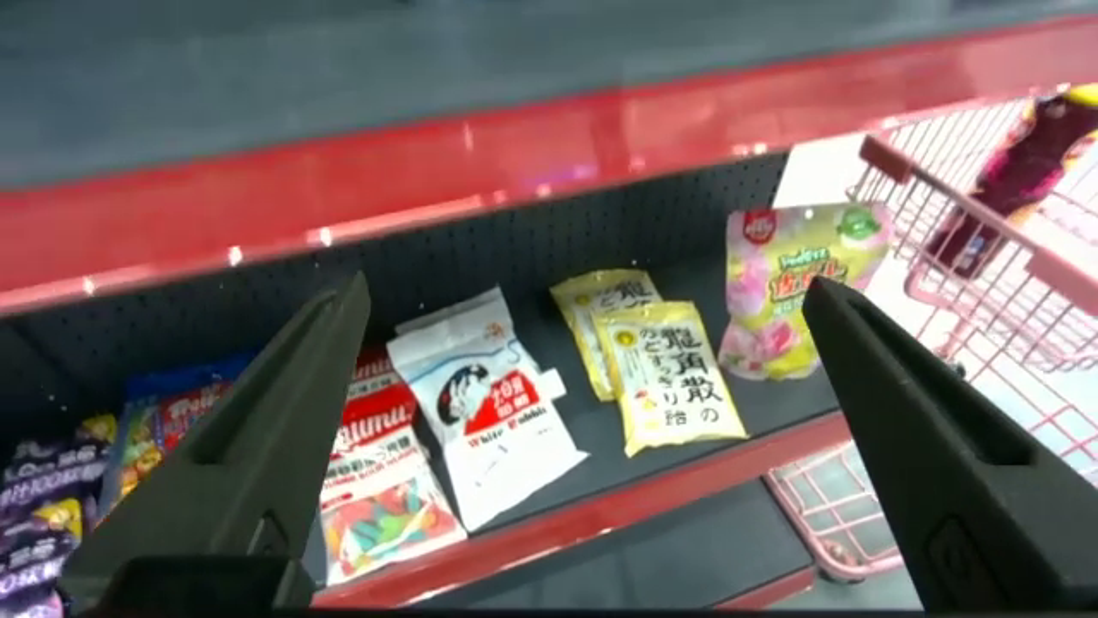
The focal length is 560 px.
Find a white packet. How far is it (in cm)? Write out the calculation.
Pixel: (467, 368)
Edge pixels: (436, 323), (528, 495)
Span in pixels = sqrt((528 - 436)**2 + (495 - 323)**2) = 195 px
Actual span ~ 21.2 cm
Depth = focal length * actual span / span in pixels = 560 * 21.2 / 195 = 60.9 cm
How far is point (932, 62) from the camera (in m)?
0.29
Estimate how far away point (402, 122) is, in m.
0.23
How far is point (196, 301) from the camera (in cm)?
58.6
